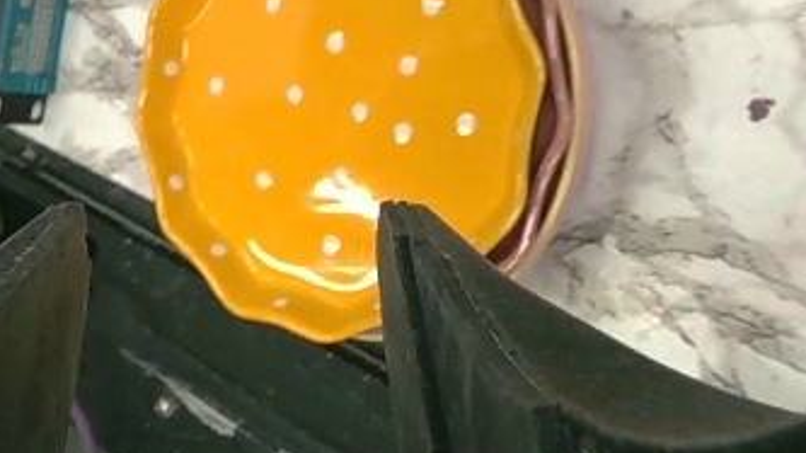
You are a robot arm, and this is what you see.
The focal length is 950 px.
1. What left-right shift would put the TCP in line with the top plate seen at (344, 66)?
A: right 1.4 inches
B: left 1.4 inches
A: right 1.4 inches
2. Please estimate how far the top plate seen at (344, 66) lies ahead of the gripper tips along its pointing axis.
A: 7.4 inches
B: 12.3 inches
A: 7.4 inches
